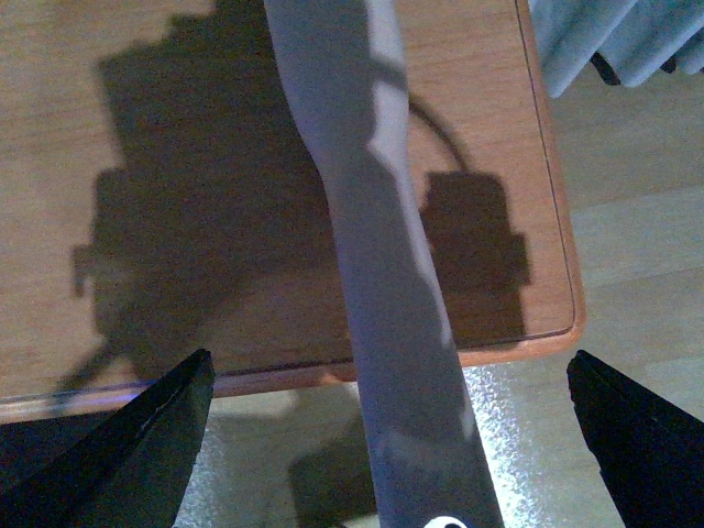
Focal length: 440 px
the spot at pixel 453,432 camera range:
90 millimetres.
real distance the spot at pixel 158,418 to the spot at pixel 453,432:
57 millimetres.
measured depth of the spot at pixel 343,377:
174 millimetres.
